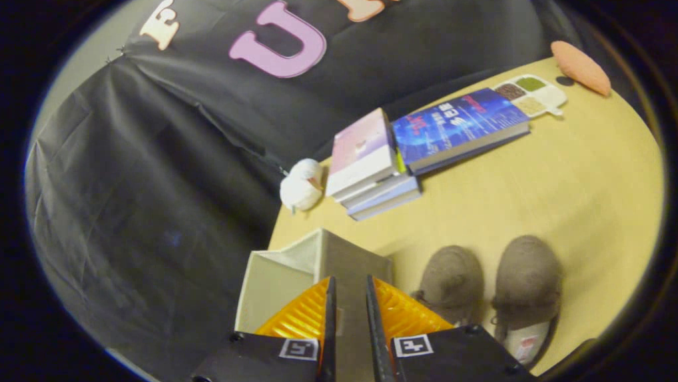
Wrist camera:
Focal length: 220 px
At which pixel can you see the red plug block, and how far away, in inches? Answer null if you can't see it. null
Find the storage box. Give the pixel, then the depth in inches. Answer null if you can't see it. (292, 275), 15.2 in
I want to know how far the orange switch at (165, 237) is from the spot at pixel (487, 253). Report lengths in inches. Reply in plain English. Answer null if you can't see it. null
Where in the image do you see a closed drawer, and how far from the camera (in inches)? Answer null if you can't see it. null
